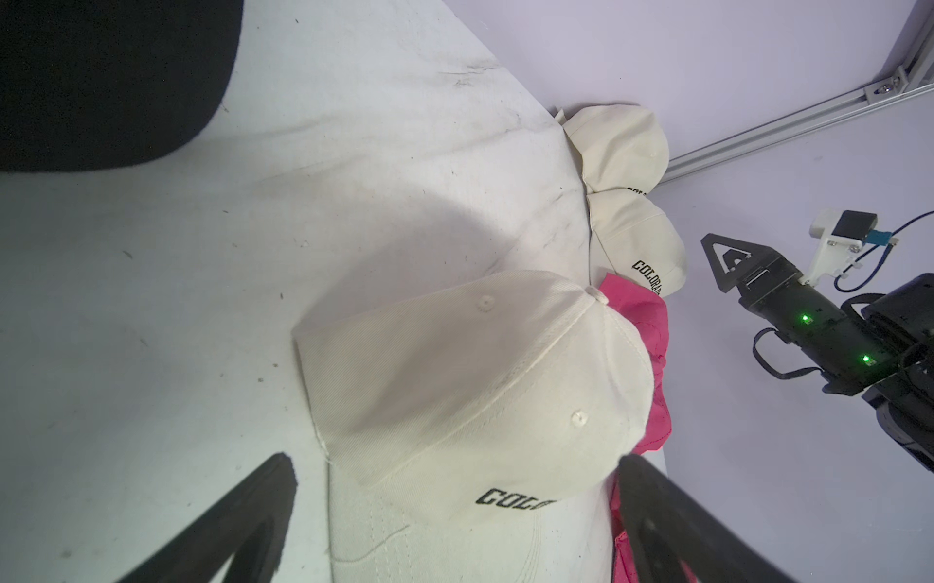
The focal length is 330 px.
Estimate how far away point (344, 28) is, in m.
0.20
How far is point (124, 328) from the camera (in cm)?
10.7
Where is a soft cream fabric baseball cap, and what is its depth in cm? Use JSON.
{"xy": [481, 389], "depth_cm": 13.2}
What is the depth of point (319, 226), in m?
0.16
